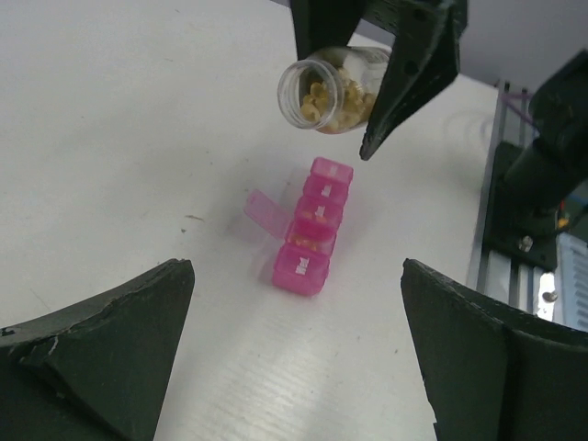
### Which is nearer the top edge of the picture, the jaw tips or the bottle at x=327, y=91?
the bottle at x=327, y=91

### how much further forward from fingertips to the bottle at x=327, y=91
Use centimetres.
9.4

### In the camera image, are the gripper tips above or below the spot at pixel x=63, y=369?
above

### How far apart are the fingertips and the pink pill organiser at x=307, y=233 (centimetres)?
14.4

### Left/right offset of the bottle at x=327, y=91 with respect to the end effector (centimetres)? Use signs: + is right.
+1.6

